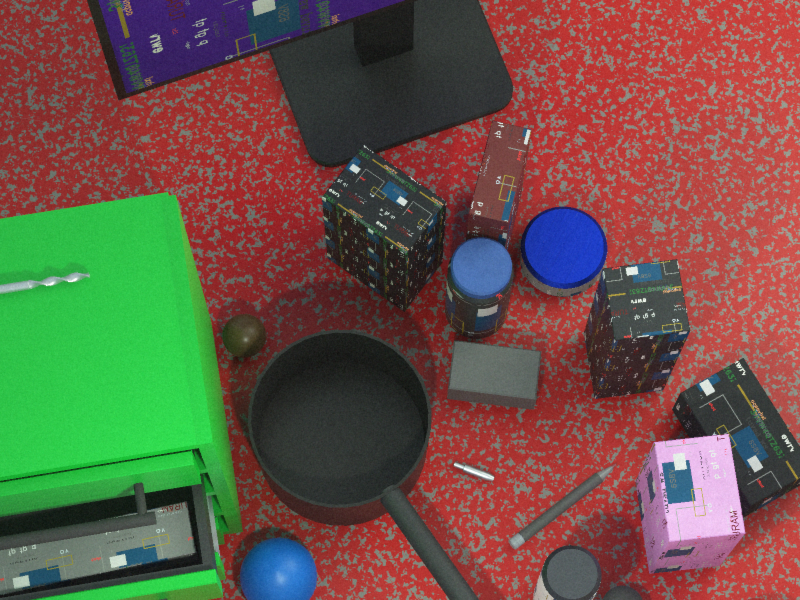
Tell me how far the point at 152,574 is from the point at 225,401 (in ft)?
1.077

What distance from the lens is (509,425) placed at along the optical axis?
2097 mm

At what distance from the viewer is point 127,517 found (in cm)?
174.8

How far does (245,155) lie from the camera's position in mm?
2180

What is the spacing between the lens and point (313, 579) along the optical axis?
6.567 feet

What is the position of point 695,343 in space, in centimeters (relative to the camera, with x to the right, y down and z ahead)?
(29.0, 4.3, 212.2)

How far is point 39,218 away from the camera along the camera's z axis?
1.777 meters

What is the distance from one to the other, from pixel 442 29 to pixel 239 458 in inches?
19.25

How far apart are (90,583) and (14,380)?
0.191 metres

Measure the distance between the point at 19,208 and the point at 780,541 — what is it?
2.676 feet

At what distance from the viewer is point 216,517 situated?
1.983 metres

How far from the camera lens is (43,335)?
5.732 feet

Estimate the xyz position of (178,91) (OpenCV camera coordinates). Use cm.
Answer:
(-22.5, -21.2, 220.1)

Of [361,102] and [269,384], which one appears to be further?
[361,102]

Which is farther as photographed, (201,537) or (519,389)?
(519,389)

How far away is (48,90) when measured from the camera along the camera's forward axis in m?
2.201

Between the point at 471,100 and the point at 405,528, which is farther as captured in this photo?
the point at 471,100
